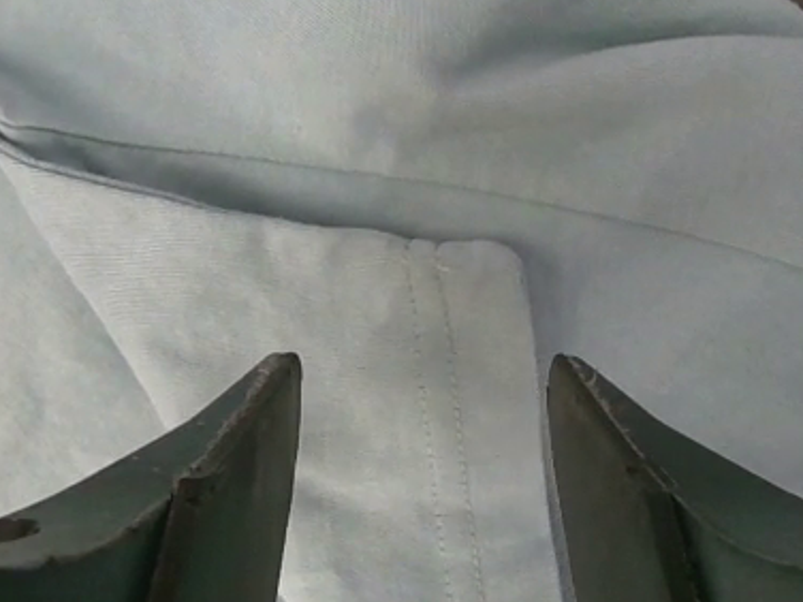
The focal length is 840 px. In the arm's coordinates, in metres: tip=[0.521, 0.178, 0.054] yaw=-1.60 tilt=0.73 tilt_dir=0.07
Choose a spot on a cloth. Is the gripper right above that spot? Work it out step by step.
Cloth: pixel (169, 62)
Going straight down, the gripper lands at: (435, 333)
Offset right in the picture ≈ -0.058 m
Offset up in the picture ≈ 0.057 m
Picture right, in the arm's axes = (cos(yaw), sin(yaw)) = (cos(-1.60), sin(-1.60)) = (-0.029, -1.000)
Picture up, in the arm's axes = (-sin(yaw), cos(yaw)) = (1.000, -0.029)
Move = offset right × picture right + offset up × picture up = -0.058 × (-0.029, -1.000) + 0.057 × (1.000, -0.029) = (0.059, 0.056) m
New position = tip + move = (0.521, 0.178) + (0.059, 0.056) = (0.580, 0.234) m
Length of the move = √(0.059² + 0.056²) = 0.081 m
Lined up (within 0.02 m)? 0.081 ≥ 0.02, so no
